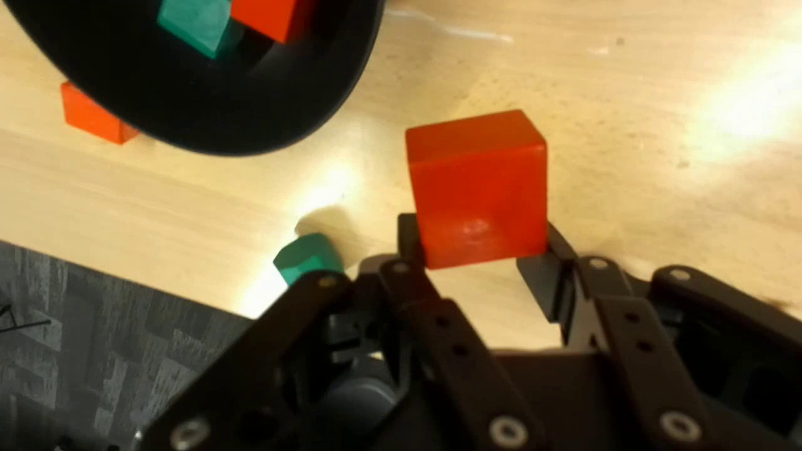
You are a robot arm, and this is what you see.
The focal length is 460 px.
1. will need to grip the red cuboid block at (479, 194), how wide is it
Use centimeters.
4 centimeters.
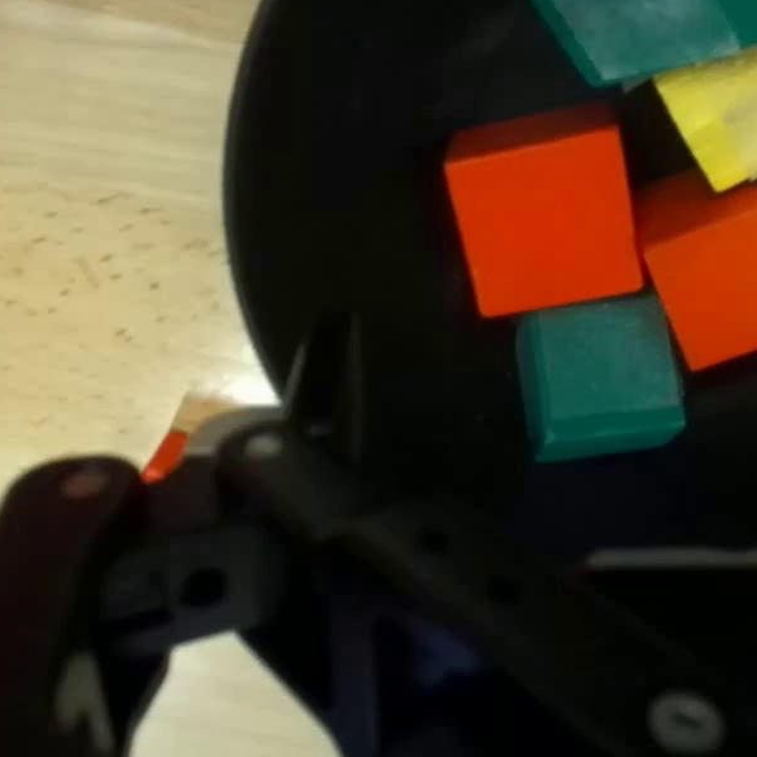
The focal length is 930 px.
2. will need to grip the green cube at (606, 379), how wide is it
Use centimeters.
4 centimeters.
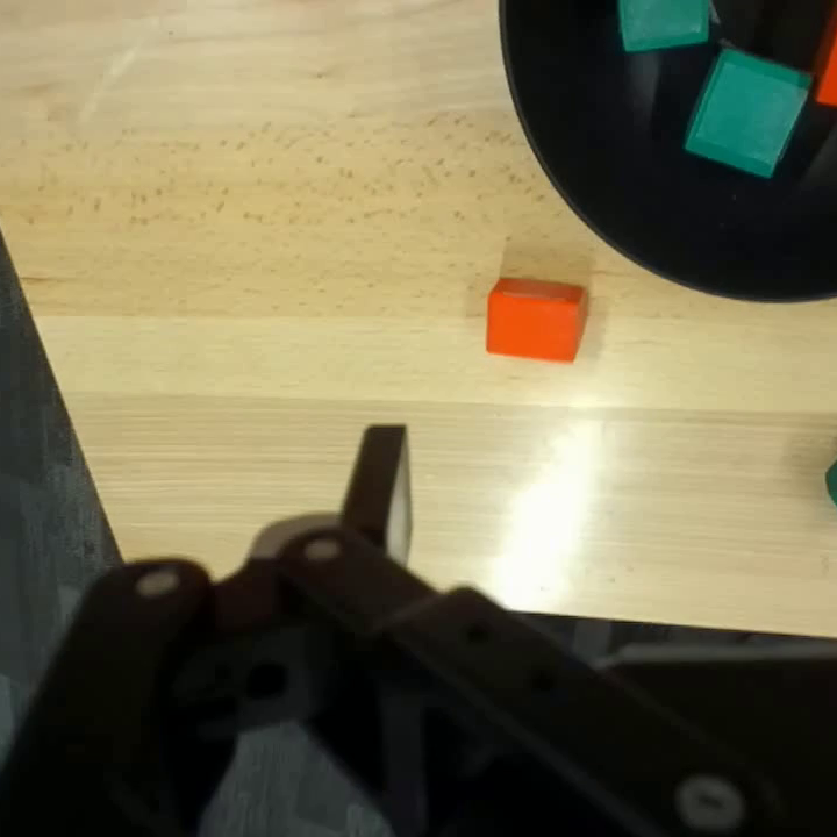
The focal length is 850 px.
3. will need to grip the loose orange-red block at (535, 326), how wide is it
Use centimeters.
4 centimeters.
